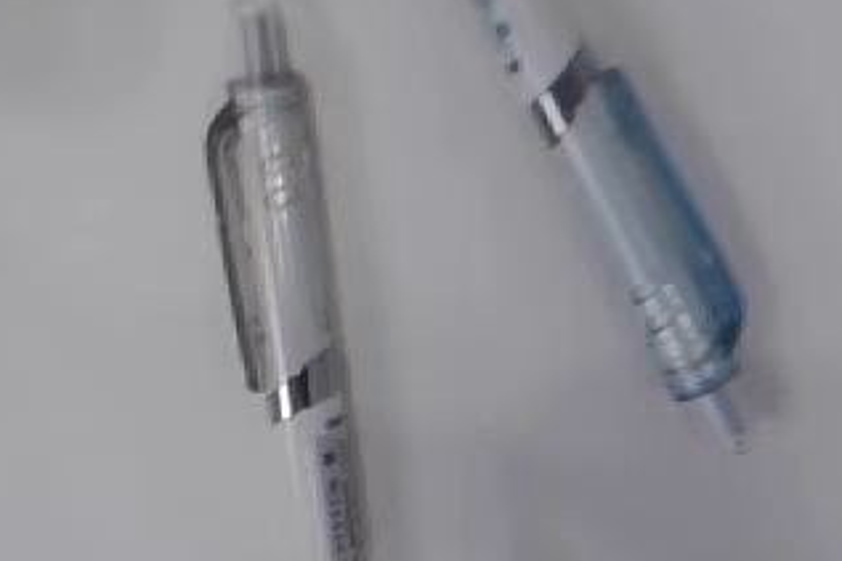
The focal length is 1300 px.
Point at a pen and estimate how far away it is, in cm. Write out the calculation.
Pixel: (614, 160)
Edge pixels: (535, 118), (623, 74)
Apparent span = √((623 - 535)² + (118 - 74)²) = 98 px
Physical span ≈ 1.4 cm
Depth = focal length × physical span / apparent span = 1300 × 1.4 / 98 = 18.6 cm
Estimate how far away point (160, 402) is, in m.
0.21
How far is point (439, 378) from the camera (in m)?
0.21
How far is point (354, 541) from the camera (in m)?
0.21
